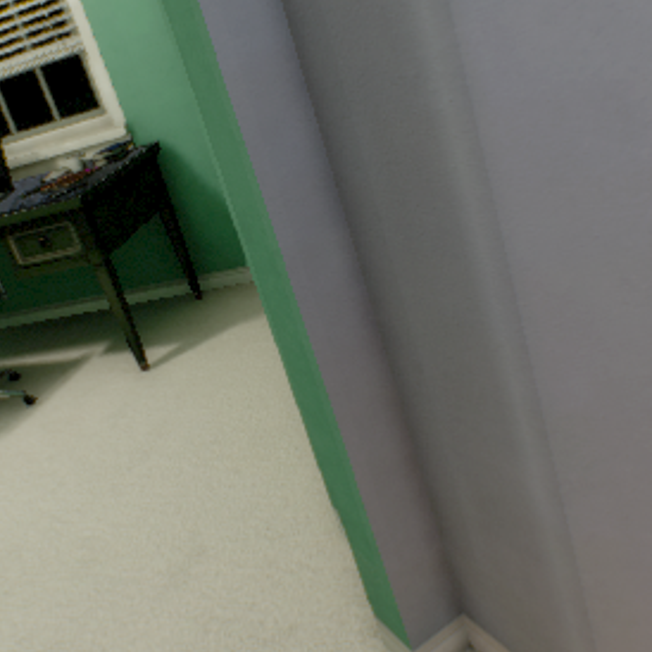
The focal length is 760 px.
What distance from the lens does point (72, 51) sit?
318 cm

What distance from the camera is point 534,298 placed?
92 cm

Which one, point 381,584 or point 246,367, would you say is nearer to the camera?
point 381,584

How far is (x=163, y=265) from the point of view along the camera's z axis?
360 cm

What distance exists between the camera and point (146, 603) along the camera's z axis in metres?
1.84

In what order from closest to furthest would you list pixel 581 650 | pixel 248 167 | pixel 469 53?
pixel 469 53
pixel 248 167
pixel 581 650

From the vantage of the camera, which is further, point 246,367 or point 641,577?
point 246,367

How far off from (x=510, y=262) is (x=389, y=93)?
9.9 inches

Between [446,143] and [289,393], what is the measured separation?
5.66ft

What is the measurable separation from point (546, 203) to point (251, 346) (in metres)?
2.15

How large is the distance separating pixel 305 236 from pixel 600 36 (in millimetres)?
497

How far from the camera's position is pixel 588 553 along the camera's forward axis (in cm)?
108

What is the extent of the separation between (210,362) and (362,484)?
168 centimetres

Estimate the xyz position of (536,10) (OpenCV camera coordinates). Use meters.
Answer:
(0.21, -0.32, 0.76)

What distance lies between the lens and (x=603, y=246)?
870mm

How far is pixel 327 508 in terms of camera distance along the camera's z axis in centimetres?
198

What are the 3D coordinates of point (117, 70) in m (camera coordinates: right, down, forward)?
(-0.92, -1.13, 3.16)

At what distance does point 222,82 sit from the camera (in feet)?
3.30

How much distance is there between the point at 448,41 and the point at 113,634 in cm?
154

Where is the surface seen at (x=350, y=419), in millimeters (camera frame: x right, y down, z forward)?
(33, 144, 1252)

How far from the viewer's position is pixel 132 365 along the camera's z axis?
3.08 m

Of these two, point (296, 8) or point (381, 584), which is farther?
point (381, 584)

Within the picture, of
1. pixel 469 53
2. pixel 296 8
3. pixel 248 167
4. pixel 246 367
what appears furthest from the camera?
pixel 246 367
